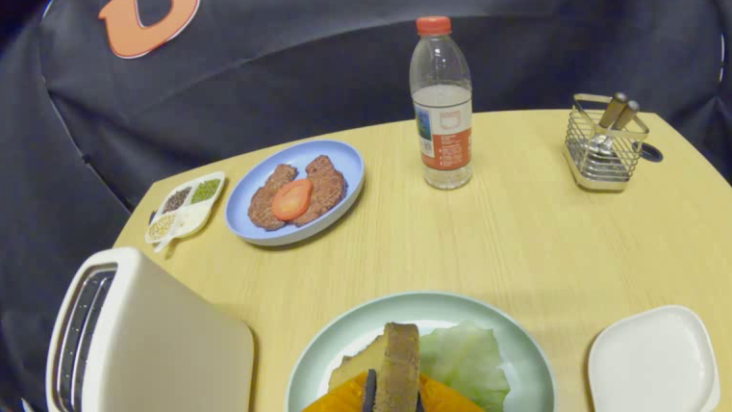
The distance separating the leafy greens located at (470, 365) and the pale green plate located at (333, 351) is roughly 11 cm.
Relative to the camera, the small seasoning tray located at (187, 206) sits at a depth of 47 cm.
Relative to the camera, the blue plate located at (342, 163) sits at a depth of 44 cm.
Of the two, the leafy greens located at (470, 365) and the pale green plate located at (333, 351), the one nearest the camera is the leafy greens.
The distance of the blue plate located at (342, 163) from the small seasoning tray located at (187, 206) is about 28 cm.
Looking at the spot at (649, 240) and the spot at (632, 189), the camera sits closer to the spot at (649, 240).
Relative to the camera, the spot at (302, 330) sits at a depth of 27 cm.
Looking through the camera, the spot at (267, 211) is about 39 cm away.
